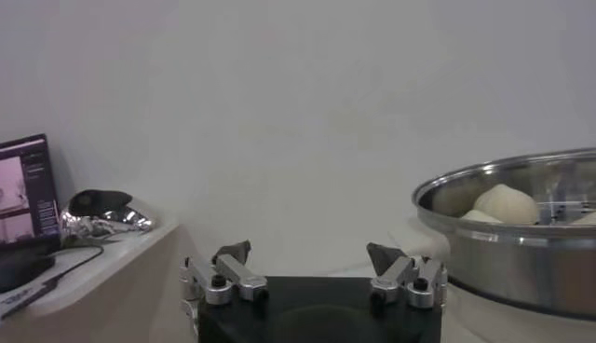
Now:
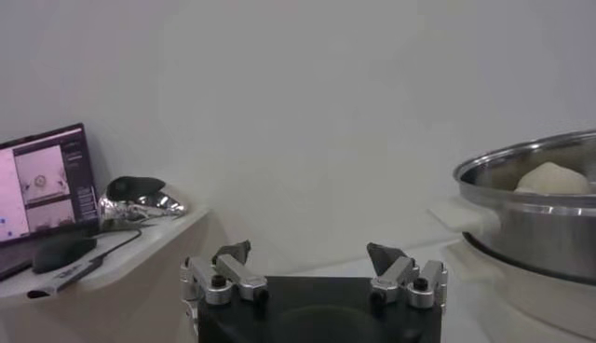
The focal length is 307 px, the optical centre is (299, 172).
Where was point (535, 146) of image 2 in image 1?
[490, 168]
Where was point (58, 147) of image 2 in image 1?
[17, 159]
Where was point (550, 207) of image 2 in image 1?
[496, 235]
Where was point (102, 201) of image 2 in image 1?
[65, 215]
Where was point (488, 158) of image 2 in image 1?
[445, 179]
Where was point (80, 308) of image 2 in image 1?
[38, 328]
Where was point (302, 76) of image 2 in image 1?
[273, 92]
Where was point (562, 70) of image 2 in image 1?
[518, 93]
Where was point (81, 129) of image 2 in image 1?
[43, 140]
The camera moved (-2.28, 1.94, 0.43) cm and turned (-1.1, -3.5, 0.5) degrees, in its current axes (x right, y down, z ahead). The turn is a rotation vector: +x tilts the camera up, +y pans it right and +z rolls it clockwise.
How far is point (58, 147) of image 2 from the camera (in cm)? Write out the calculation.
Match in image 1: (17, 159)
Lens distortion: small
With the camera's turn undone = (17, 159) rotated by (1.1, 3.5, -0.5) degrees = (49, 156)
Shift in x = 49 − 58 = -9 px, too small to triangulate
Depth ≈ 72.4 cm
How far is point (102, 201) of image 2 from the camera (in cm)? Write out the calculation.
Match in image 1: (65, 215)
Lens distortion: small
With the camera's turn undone = (65, 215) rotated by (1.1, 3.5, -0.5) degrees = (94, 209)
Shift in x = 94 − 102 = -8 px, too small to triangulate
Depth ≈ 67.0 cm
